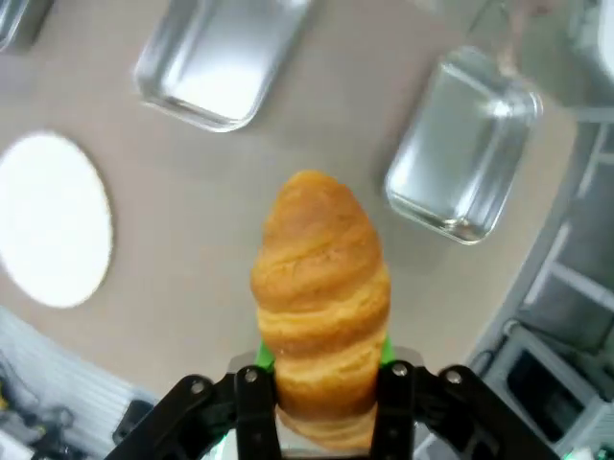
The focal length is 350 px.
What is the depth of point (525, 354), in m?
1.22
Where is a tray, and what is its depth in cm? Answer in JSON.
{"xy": [207, 66], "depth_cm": 32.5}
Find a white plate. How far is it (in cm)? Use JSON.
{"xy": [56, 230], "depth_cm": 36.0}
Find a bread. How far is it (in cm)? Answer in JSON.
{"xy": [320, 280], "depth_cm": 9.8}
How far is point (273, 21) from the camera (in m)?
0.31
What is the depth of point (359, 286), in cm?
10.2
